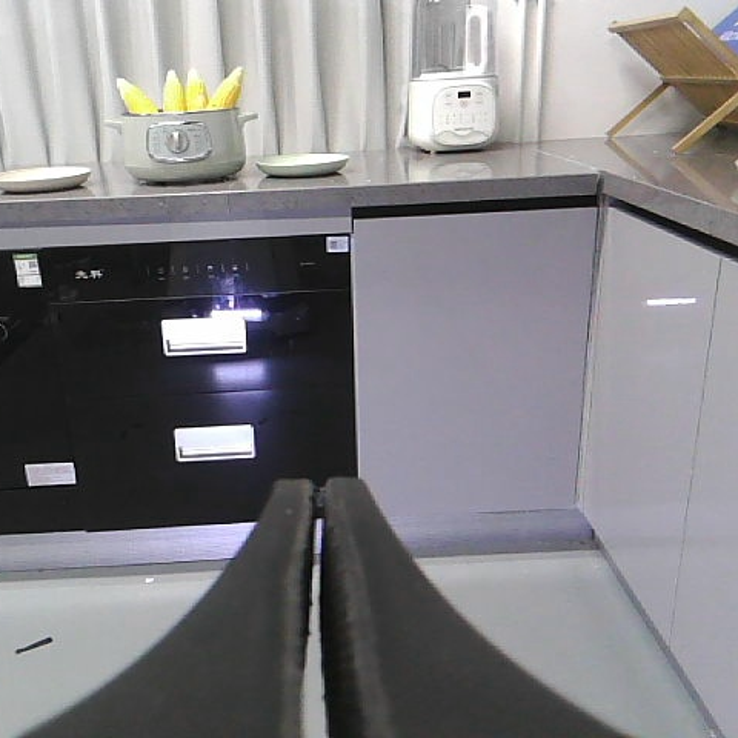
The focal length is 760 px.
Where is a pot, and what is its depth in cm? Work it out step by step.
Location: (169, 146)
Opposite edges: (181, 112), (184, 180)
Span in pixels = √((184 − 181)² + (180 − 112)²) = 68 px
Actual span ≈ 12.4 cm
Depth = focal length × actual span ÷ span in pixels = 760 × 12.4 ÷ 68 = 138.6 cm
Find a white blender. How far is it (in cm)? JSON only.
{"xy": [452, 103], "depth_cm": 175.8}
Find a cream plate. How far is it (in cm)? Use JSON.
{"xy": [39, 177], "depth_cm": 153.0}
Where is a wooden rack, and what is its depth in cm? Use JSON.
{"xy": [692, 60], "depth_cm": 162.5}
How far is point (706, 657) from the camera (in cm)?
110.1
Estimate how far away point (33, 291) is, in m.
1.46
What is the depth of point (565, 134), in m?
2.00
